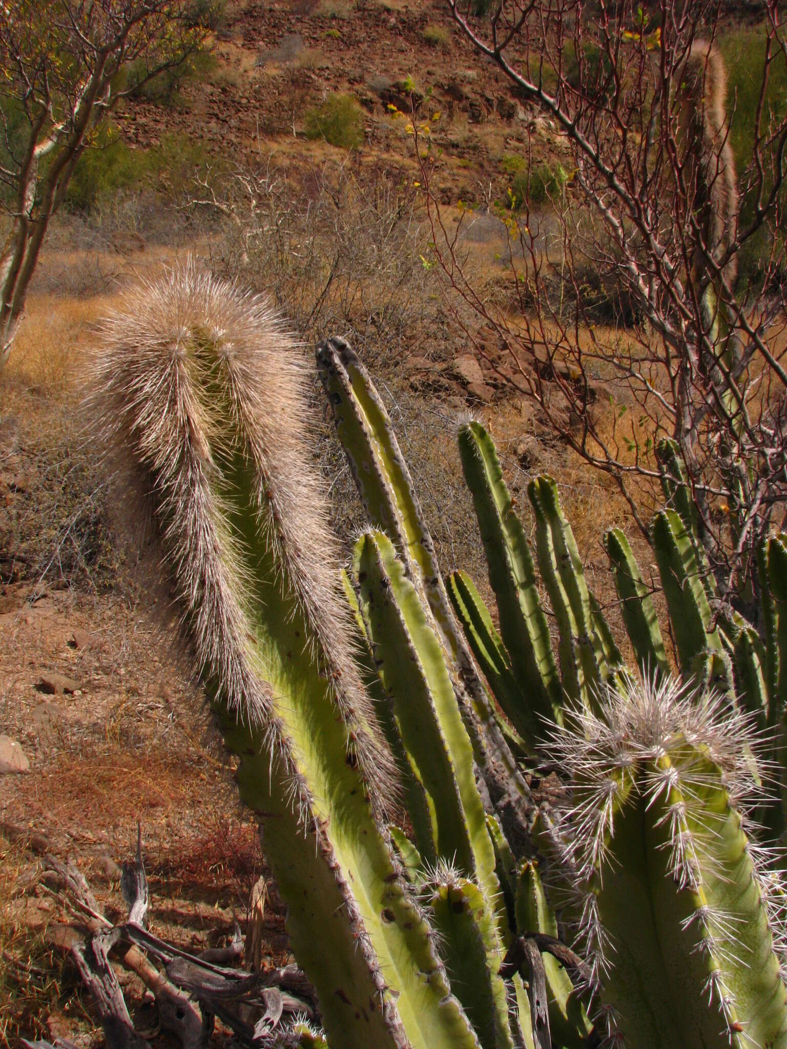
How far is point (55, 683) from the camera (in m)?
3.896
